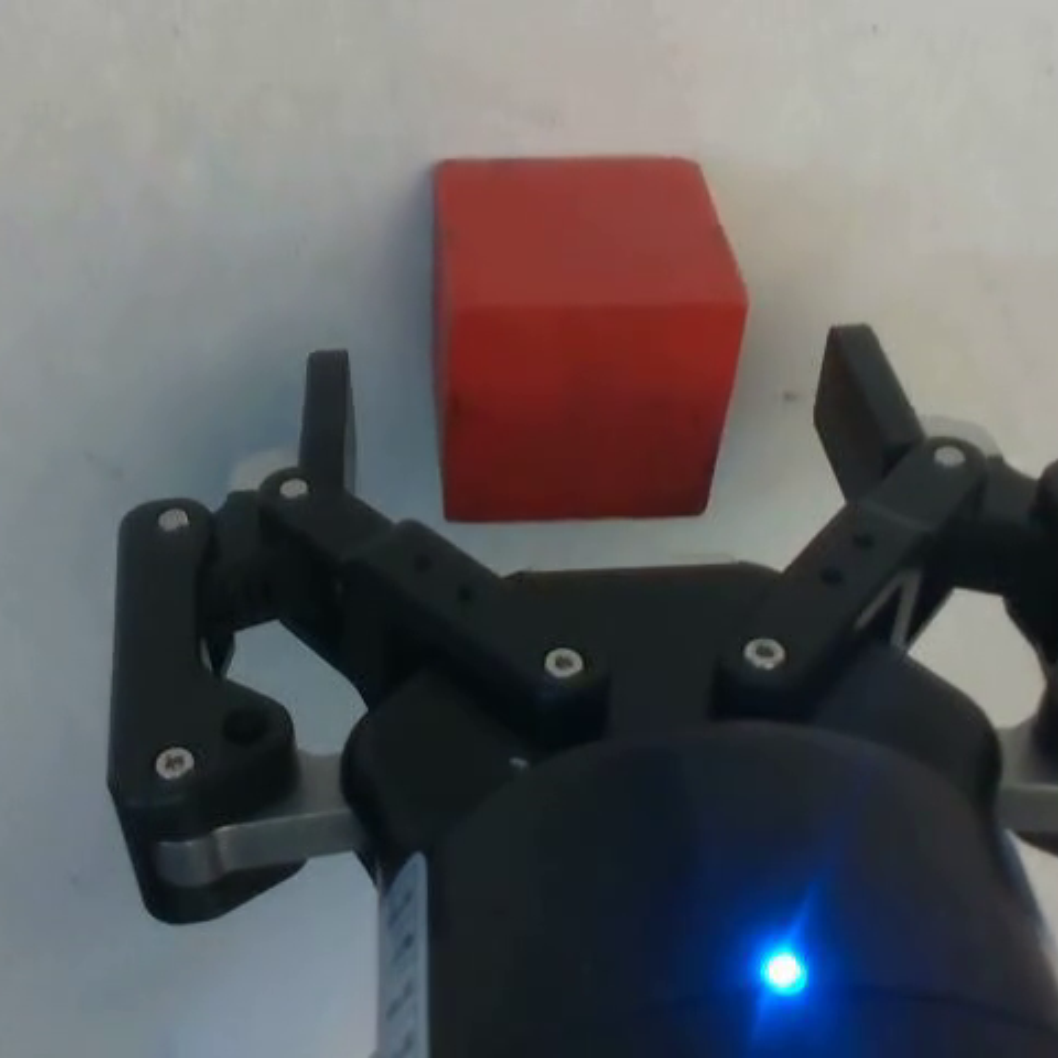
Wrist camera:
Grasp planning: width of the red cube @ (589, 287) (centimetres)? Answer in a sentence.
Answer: Measured across, the red cube @ (589, 287) comes to 5.0 cm.
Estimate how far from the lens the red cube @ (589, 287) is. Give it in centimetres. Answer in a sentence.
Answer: From the lens, the red cube @ (589, 287) is about 22.0 cm away.
